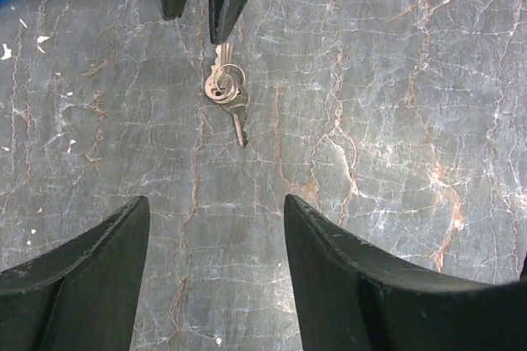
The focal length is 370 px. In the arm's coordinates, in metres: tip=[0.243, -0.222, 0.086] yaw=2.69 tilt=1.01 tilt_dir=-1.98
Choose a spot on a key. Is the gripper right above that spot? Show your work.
Key: pixel (236, 107)
Spot straight below the gripper: (225, 205)
Error right in the image ≈ 0.007 m
Error up in the image ≈ 0.061 m
Image right, in the arm's axes = (cos(yaw), sin(yaw)) = (cos(2.69), sin(2.69)) = (-0.900, 0.436)
Image up, in the arm's axes = (-sin(yaw), cos(yaw)) = (-0.436, -0.900)
Move = error right * image right + error up * image up = 0.007 * (-0.900, 0.436) + 0.061 * (-0.436, -0.900) = (-0.033, -0.052) m
New position = tip + move = (0.243, -0.222) + (-0.033, -0.052) = (0.210, -0.274) m
Distance to move = sqrt((-0.033)^2 + (-0.052)^2) = 0.062 m
Lined up (within 0.02 m)? 0.062 >= 0.02, so no
